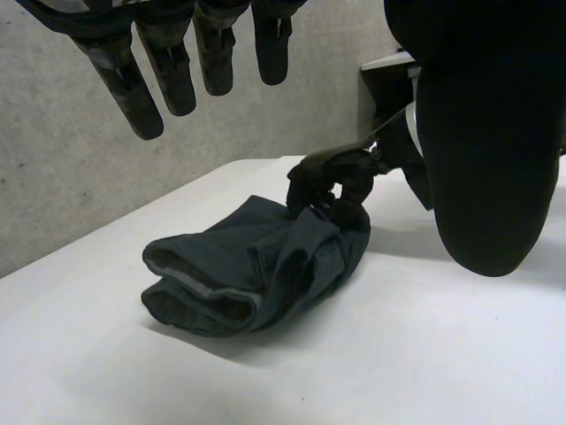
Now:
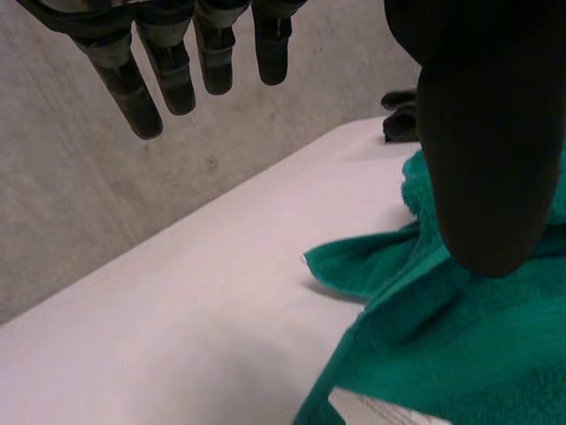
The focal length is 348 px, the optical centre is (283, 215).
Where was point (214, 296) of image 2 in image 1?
[51, 356]
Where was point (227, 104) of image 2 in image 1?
[107, 135]
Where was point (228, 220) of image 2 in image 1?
[92, 262]
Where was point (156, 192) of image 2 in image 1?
[13, 226]
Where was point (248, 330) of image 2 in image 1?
[74, 398]
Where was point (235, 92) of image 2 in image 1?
[117, 124]
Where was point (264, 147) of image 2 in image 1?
[147, 180]
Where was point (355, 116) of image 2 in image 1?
[244, 152]
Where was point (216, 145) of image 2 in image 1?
[91, 177]
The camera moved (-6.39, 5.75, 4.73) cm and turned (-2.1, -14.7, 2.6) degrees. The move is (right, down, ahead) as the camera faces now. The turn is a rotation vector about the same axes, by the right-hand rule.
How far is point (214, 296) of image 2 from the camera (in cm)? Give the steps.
Match in image 1: (51, 356)
Lens distortion: small
Corrected for the turn = (51, 356) rotated by (2.1, 14.7, -2.6) degrees = (170, 333)
Disparity in x = 170 - 214 = -44 px
Pixels from centre = 170 - 283 = -113 px
Depth = (focal length * move right - pixels from centre * move ahead) / disparity = (348 * (-6.39) - (-113) * 4.73) / (-44) = (-2223.72 - (-534.49)) / (-44) = -1689.23 / (-44) = 38.4 cm
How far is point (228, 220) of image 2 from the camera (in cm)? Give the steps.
Match in image 1: (92, 262)
Lens distortion: small
Corrected for the turn = (92, 262) rotated by (2.1, 14.7, -2.6) degrees = (198, 251)
Disparity in y = 251 - 220 = 31 px
Pixels from centre = 251 - 215 = 36 px
Depth = (focal length * move down - pixels from centre * move ahead) / disparity = (348 * 5.75 - 36 * 4.73) / 31 = (2001 - 170.28) / 31 = 1830.72 / 31 = 59.1 cm
